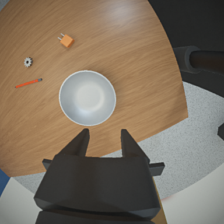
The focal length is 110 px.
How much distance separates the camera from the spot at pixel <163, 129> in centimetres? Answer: The spot at pixel <163, 129> is at a depth of 36.8 cm.
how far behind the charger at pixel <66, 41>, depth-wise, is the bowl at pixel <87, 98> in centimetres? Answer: The bowl at pixel <87, 98> is farther from the camera than the charger at pixel <66, 41> by 8.2 cm.
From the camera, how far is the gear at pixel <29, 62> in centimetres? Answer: The gear at pixel <29, 62> sits 24.3 cm from the camera.
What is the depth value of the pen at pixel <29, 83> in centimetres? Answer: Along the camera's viewing axis, the pen at pixel <29, 83> is 27.4 cm out.
